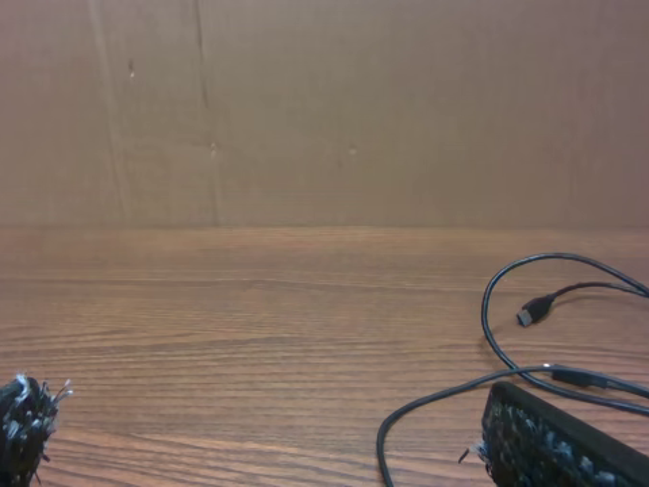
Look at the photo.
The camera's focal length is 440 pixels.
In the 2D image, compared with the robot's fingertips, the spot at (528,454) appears lower.
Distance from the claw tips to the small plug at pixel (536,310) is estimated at 40.5 centimetres.
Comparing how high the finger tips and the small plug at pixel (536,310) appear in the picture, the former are lower.
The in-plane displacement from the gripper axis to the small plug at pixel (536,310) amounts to 24.8 centimetres to the right and 15.9 centimetres down.
